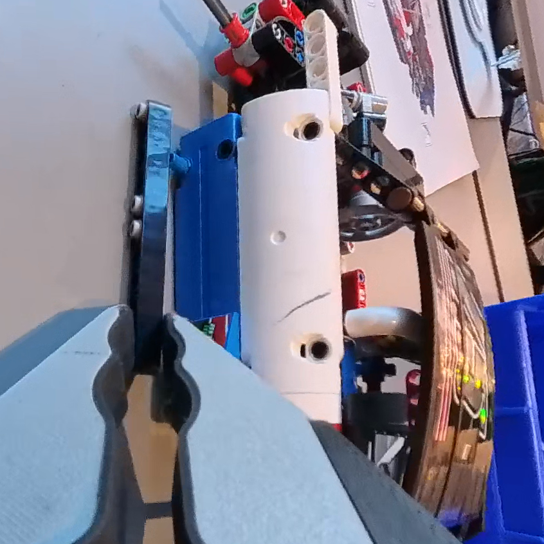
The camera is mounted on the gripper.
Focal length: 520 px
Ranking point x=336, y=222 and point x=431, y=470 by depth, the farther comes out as point x=336, y=222.
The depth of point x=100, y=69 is 163 millimetres.
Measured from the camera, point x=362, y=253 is 305 millimetres away.
